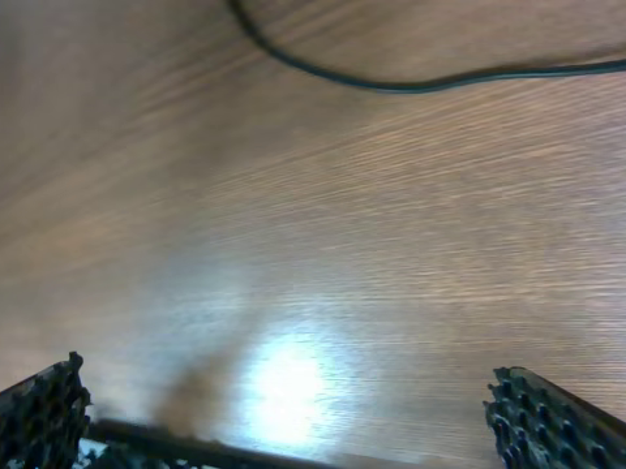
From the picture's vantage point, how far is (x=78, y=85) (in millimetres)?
378

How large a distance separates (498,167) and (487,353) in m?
0.108

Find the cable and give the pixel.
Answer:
(398, 86)

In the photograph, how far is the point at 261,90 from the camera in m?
0.280

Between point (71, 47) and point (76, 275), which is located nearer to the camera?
point (71, 47)

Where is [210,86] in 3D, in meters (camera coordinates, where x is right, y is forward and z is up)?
(-0.074, 0.301, 0.107)

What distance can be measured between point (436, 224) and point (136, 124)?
26.0cm

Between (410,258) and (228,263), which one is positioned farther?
(228,263)

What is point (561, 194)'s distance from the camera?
211 millimetres

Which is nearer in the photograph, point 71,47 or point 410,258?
point 410,258

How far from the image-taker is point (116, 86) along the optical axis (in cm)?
35.2

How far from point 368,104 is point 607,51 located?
11.2 cm

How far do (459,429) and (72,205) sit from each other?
41.4 centimetres

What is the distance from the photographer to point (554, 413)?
78mm

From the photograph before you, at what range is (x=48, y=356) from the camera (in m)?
0.564

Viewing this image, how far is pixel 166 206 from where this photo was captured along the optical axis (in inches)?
14.12

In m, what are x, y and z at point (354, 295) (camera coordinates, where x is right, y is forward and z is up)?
(0.027, 0.286, -0.041)

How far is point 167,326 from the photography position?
0.402 m
